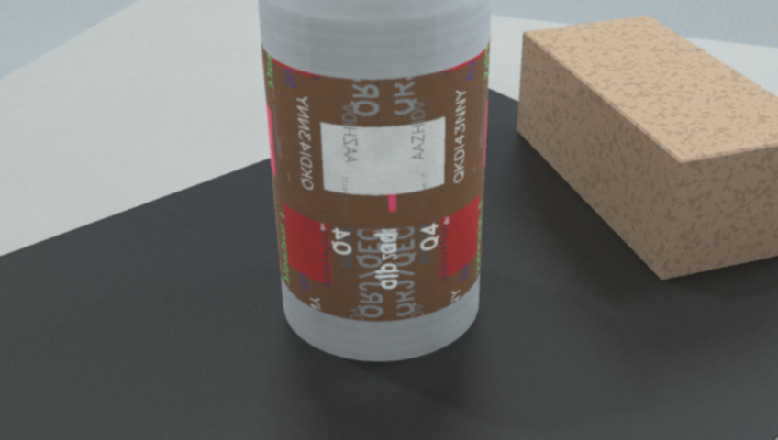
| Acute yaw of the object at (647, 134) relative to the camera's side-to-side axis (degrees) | 72 degrees |
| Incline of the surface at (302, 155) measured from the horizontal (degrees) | 90 degrees |
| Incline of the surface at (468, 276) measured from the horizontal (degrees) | 90 degrees |
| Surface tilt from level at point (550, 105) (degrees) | 90 degrees |
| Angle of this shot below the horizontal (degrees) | 32 degrees |
